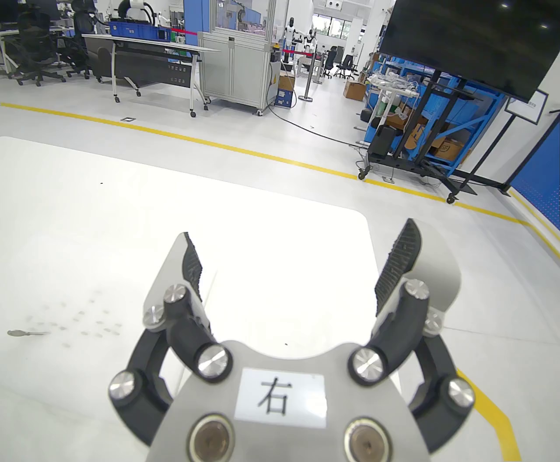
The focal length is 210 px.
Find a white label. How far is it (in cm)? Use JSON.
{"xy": [271, 397], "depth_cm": 5.1}
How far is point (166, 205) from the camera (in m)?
0.41
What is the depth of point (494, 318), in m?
1.12
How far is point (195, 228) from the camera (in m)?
0.38
